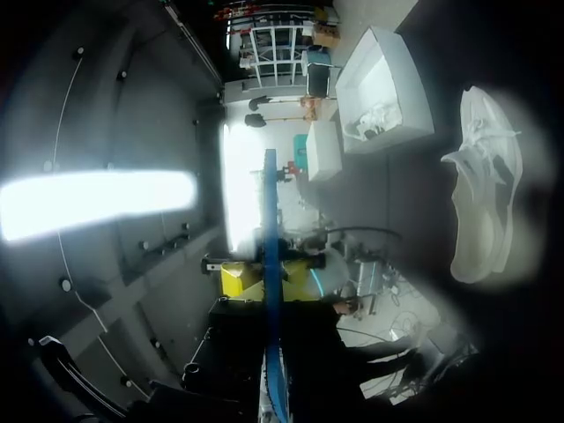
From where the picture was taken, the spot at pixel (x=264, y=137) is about 4.3 m away.
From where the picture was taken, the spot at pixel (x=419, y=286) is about 0.3 m away.
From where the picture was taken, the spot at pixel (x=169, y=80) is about 2.6 m away.
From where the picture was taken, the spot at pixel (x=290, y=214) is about 4.4 m away.
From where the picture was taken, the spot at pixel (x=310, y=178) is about 1.3 m away.
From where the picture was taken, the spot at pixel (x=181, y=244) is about 3.4 m away.
